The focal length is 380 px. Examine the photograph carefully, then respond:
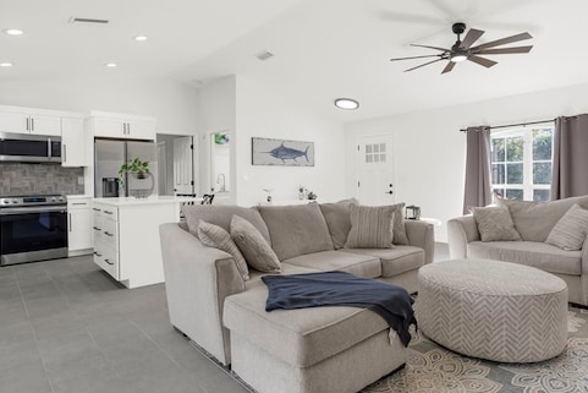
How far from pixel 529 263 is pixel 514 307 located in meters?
1.53

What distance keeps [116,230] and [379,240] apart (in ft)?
8.82

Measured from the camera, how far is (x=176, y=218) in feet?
14.9

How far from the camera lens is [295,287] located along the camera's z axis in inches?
87.7

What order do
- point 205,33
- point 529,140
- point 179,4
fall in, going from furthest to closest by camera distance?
point 529,140 → point 205,33 → point 179,4

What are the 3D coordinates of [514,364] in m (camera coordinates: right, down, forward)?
(1.32, 1.00, 2.21)

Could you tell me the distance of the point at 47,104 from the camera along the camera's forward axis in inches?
239

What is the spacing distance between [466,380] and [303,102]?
598cm

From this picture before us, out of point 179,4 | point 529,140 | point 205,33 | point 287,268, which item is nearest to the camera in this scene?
point 287,268

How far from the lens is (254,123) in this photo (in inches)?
261

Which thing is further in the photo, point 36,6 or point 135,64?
point 135,64

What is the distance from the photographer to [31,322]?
3217 millimetres

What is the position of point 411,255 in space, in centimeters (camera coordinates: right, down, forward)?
(108, 53, 342)

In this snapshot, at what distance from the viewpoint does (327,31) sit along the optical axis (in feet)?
15.1

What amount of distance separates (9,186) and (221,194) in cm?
303

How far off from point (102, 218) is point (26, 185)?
7.42 ft

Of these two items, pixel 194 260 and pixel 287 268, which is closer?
pixel 194 260

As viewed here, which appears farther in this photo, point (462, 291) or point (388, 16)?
point (388, 16)

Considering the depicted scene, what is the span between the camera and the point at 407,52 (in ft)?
15.7

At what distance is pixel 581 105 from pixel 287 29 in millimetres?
4050

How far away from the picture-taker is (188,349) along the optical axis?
2604 millimetres

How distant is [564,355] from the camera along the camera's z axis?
229 cm

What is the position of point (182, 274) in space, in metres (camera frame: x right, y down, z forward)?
(-0.72, 0.51, 2.59)
